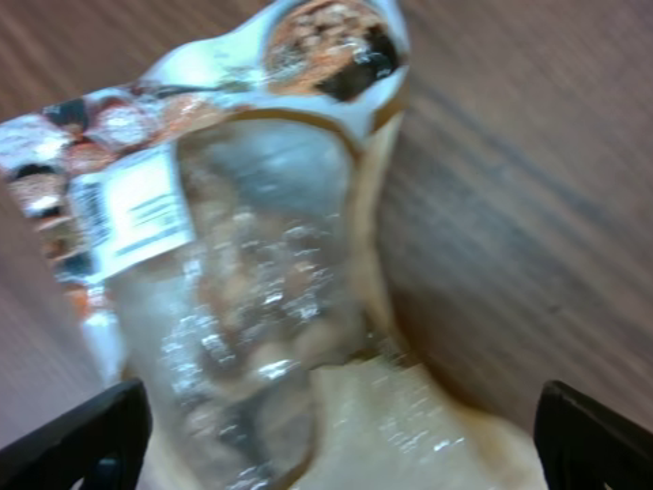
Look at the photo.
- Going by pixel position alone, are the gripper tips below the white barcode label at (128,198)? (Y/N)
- Y
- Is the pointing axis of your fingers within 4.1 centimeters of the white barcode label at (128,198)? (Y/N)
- N
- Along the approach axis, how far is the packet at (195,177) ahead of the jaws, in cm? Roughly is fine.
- 6 centimeters
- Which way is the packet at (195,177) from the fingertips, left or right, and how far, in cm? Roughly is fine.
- left 5 centimeters
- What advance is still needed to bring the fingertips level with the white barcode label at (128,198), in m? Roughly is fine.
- 0.06 meters
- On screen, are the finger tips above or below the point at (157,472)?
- above
